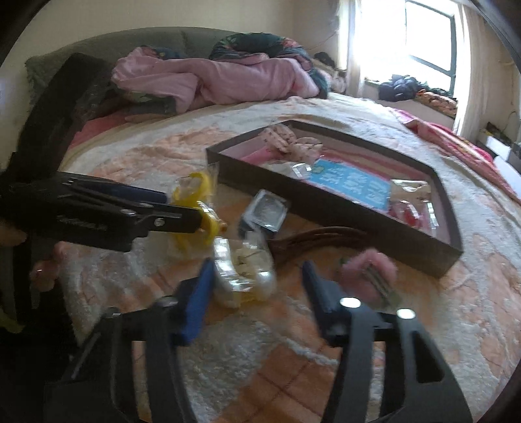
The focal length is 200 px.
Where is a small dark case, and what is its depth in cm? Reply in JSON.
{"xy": [265, 211], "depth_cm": 16.1}
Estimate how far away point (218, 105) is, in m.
0.698
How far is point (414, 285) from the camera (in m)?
0.124
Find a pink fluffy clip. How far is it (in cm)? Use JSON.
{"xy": [373, 267], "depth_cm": 10.8}
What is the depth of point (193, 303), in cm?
7.5
